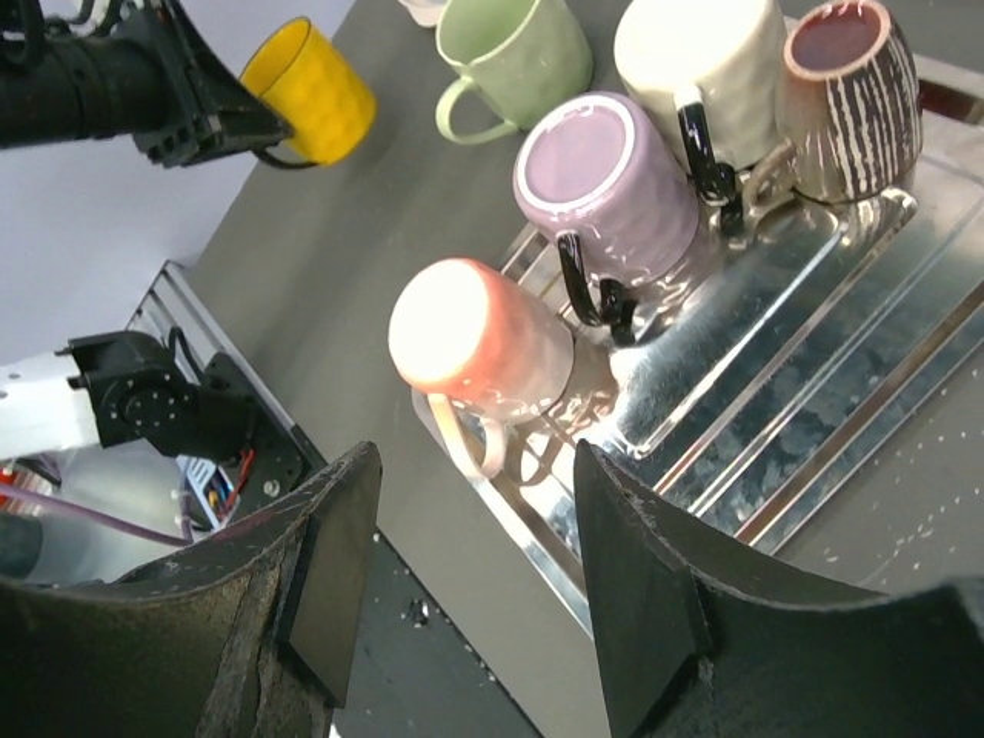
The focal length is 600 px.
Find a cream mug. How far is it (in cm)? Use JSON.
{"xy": [477, 345], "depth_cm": 32.6}
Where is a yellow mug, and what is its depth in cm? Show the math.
Location: (299, 76)
Opposite edges: (266, 40), (354, 147)
Span in pixels = √((354 - 266)² + (147 - 40)²) = 139 px
Actual span ≈ 11.0 cm
Distance from the camera = focal length × actual span / span in pixels = 600 × 11.0 / 139 = 47.5 cm
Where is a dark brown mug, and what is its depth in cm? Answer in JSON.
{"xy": [849, 116], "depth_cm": 27.4}
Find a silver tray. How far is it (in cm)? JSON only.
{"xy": [797, 337], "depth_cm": 32.2}
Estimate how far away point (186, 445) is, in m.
0.487
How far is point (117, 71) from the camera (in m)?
0.366
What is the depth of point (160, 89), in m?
0.389
